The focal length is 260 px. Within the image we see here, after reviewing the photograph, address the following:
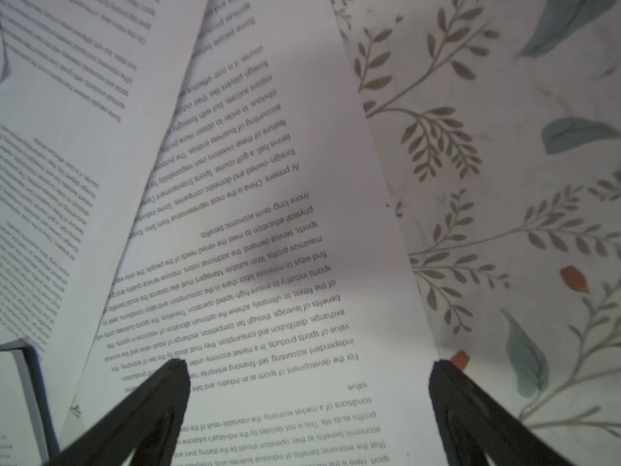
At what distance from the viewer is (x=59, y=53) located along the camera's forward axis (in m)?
0.140

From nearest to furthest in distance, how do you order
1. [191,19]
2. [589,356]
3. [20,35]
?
1. [589,356]
2. [191,19]
3. [20,35]

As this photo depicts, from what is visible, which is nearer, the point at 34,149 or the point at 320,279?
the point at 320,279

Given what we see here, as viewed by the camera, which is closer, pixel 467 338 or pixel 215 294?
pixel 467 338

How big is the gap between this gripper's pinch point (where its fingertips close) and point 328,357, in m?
0.026

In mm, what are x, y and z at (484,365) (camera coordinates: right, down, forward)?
(69, 49, 104)

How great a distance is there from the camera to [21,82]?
149 mm

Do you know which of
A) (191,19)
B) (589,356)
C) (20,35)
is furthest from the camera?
(20,35)

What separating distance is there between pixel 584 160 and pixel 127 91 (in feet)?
0.657

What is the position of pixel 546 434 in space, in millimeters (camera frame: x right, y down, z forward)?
(91, 73, 101)

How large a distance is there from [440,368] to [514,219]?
58 mm

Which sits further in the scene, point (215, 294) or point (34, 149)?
point (34, 149)

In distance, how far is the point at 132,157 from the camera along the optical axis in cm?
13.5

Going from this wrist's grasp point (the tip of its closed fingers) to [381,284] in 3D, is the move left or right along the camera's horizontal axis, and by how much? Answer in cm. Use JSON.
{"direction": "right", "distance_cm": 3.1}

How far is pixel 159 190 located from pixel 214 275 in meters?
0.051

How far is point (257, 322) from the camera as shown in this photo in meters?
0.127

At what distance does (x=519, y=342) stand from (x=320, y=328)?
0.257ft

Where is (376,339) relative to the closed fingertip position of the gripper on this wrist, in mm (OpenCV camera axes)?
(29, -5, 18)

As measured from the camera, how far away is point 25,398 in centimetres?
17.1

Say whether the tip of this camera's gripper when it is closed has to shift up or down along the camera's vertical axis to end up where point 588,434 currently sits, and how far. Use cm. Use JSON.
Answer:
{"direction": "down", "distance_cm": 2.2}

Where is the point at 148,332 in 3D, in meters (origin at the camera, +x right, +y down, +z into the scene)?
(-0.089, 0.051, 0.144)

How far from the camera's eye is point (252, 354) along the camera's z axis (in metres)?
0.129

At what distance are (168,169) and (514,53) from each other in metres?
0.154

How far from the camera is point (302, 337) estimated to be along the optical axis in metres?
0.122

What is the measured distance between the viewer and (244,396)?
0.133 m

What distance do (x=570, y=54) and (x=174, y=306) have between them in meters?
0.194

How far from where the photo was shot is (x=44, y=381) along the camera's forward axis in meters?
0.168
